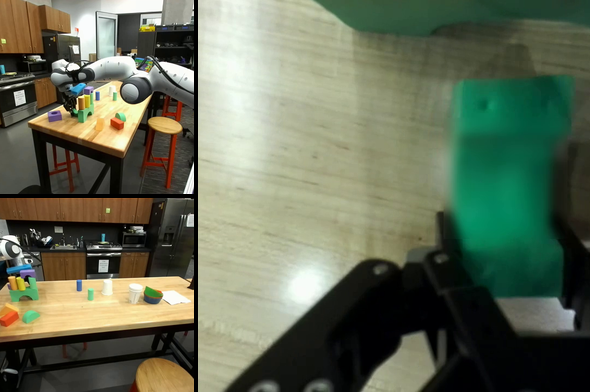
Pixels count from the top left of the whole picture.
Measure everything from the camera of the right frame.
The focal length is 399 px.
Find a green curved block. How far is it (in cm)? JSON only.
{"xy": [509, 185], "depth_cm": 13.5}
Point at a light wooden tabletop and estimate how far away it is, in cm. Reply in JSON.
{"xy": [242, 217], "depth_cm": 19.6}
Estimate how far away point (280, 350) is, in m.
0.09
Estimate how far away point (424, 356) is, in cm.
19.6
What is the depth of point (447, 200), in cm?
18.1
